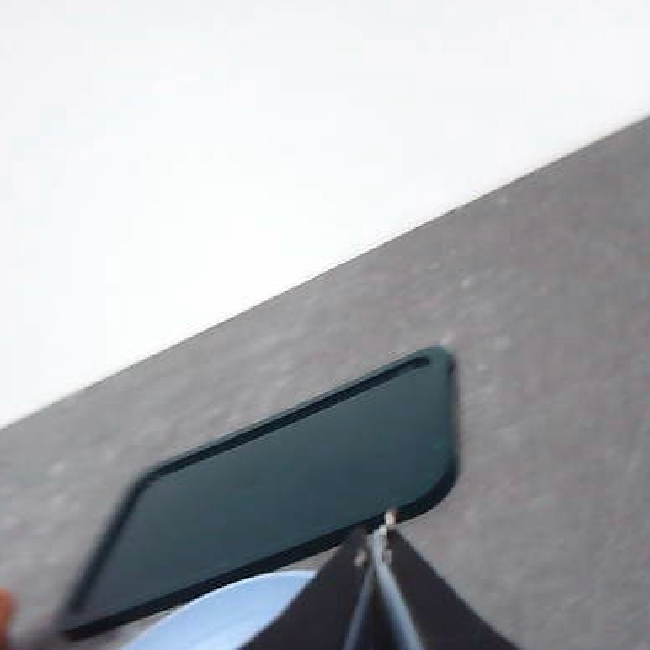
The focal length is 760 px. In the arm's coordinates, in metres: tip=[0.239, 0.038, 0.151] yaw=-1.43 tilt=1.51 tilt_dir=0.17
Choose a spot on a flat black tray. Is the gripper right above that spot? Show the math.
Flat black tray: at (278, 487)
Going straight down, the gripper lands: below the picture
Offset right in the picture ≈ -0.127 m
Offset up in the picture ≈ 0.301 m
Picture right, in the arm's axes = (cos(yaw), sin(yaw)) = (cos(-1.43), sin(-1.43)) = (0.140, -0.990)
Picture up, in the arm's axes = (-sin(yaw), cos(yaw)) = (0.990, 0.140)
Move = offset right × picture right + offset up × picture up = -0.127 × (0.140, -0.990) + 0.301 × (0.990, 0.140) = (0.280, 0.168) m
Target = tip + move = (0.239, 0.038) + (0.280, 0.168) = (0.519, 0.206) m
Length of the move = √(0.280² + 0.168²) = 0.327 m
Lined up (within 0.02 m)? 0.327 ≥ 0.02, so no
